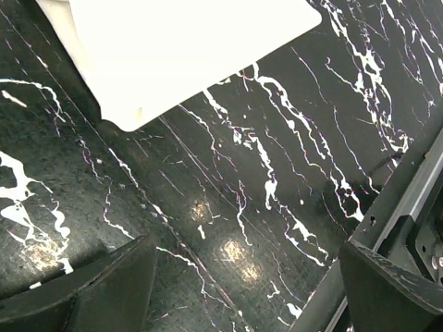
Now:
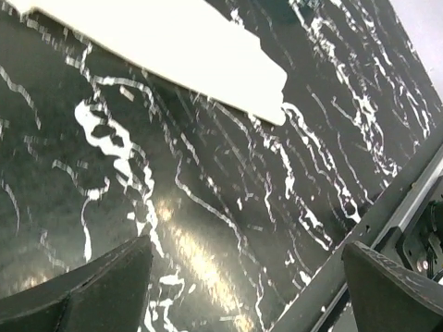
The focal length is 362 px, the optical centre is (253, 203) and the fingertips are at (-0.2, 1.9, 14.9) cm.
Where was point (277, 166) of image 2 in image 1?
[254, 168]
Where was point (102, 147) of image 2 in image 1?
out of view
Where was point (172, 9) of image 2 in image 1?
out of view
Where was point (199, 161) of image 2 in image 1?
[138, 183]
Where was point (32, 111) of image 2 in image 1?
out of view
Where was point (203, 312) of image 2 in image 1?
out of view
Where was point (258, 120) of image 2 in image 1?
[224, 107]
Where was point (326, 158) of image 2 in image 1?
[320, 144]
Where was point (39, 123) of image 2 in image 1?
out of view
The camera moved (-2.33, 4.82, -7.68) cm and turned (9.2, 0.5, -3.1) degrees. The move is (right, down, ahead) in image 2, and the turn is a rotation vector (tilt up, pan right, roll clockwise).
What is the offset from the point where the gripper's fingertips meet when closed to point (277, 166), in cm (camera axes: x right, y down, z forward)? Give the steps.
Match in image 1: (254, 168)
Lens distortion: small
With the camera's turn undone = (254, 168) rotated by (-9.2, -0.5, 3.1) degrees = (251, 226)
Parallax in y = 226 − 166 = 60 px
Pixels from centre = 226 − 203 = 23 px
Depth = (focal length × move down − pixels from centre × move ahead) / parallax = (362 × 4.82 − 23 × (-7.68)) / 60 = (1744.84 − (-176.64)) / 60 = 1921.48 / 60 = 32.0 cm
Right of the camera = (x − centre x) × depth / focal length = (277 − 253) × 32.0 / 362 = 2.1 cm
Down from the camera = (y − centre y) × depth / focal length = (166 − 203) × 32.0 / 362 = -3.3 cm
Offset = (right, down, depth) − fingertips = (2.1, -3.3, 32.0) − (-0.2, 1.9, 14.9) = (2.3, -5.2, 17.1) cm
Would closing now pinch that exact spot? no
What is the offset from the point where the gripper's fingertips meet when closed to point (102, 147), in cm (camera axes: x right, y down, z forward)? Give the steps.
Match in image 1: out of view, so can't triangulate
Depth ≈ 22.7 cm
Right of the camera = (x − centre x) × depth / focal length = (102 − 253) × 22.7 / 362 = -9.5 cm
Down from the camera = (y − centre y) × depth / focal length = (147 − 203) × 22.7 / 362 = -3.5 cm
Offset = (right, down, depth) − fingertips = (-9.5, -3.5, 22.7) − (-0.2, 1.9, 14.9) = (-9.3, -5.4, 7.8) cm
Would closing now pinch that exact spot? no
